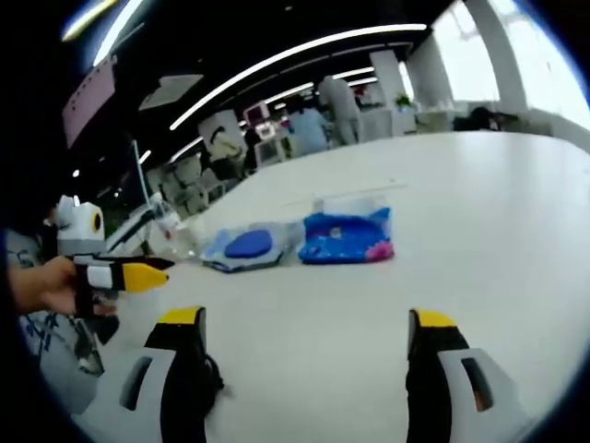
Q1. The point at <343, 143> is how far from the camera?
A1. approximately 250.3 cm

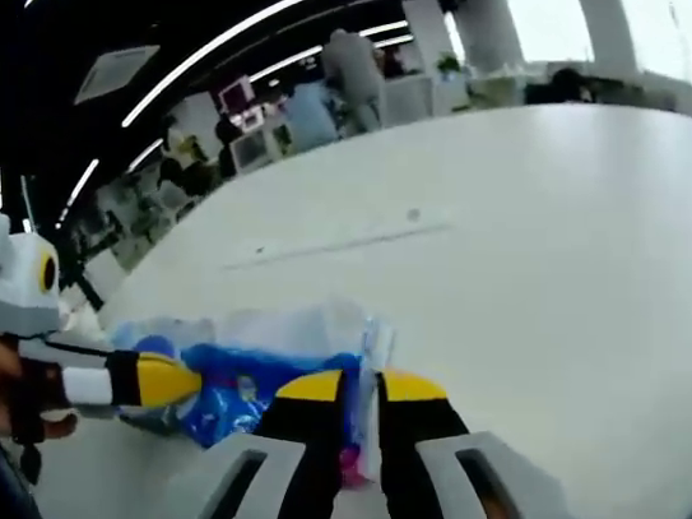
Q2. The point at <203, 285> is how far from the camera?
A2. approximately 32.9 cm

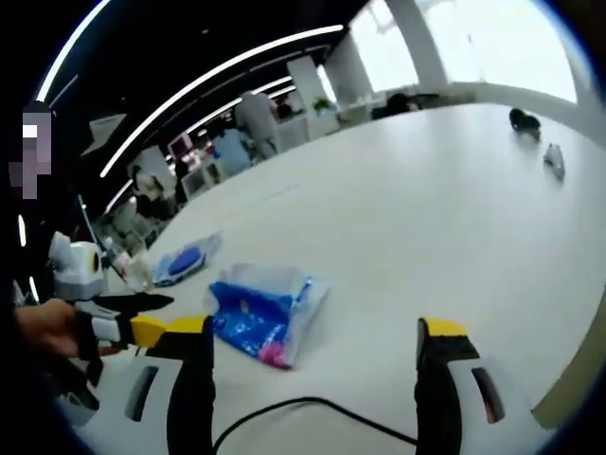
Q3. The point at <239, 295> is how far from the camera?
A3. approximately 21.1 cm

